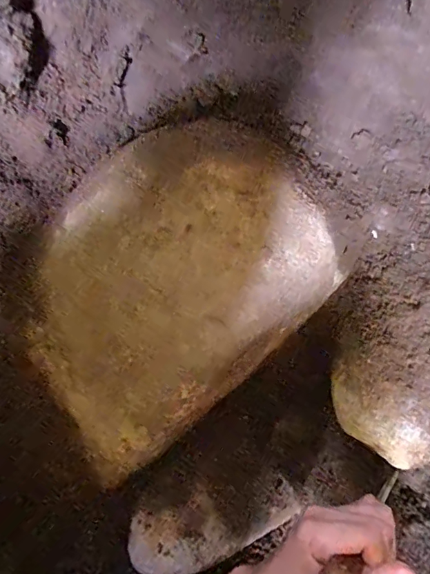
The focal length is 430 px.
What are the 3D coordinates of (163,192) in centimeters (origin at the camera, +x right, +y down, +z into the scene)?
(-3.7, -6.9, 31.3)

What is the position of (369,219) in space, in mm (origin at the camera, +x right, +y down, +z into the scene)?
(140, -61, 385)

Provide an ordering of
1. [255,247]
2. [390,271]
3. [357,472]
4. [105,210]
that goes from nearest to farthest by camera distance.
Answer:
1. [255,247]
2. [105,210]
3. [390,271]
4. [357,472]

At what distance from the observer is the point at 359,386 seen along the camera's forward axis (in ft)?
1.188

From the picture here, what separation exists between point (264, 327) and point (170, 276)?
7.8cm

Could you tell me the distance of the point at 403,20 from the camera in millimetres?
311

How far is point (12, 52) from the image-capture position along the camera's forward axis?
30.0 centimetres

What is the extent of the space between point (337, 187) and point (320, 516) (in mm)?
260

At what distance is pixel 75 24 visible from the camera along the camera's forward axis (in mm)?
329

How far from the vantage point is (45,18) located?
0.312 m

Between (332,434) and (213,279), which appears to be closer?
(213,279)

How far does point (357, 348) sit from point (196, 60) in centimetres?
28.8

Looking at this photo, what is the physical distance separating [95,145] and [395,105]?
10.95 inches

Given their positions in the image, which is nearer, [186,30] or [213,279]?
[213,279]

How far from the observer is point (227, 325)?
299mm

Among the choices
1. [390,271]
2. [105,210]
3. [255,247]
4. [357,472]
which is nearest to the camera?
[255,247]

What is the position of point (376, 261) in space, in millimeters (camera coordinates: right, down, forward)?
(147, -24, 387)

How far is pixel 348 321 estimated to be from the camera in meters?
0.389

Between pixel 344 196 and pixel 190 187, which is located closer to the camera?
pixel 190 187

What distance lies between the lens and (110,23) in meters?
0.341

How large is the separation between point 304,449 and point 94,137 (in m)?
0.380

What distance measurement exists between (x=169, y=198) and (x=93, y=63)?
0.150m

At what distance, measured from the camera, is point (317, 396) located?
460 mm
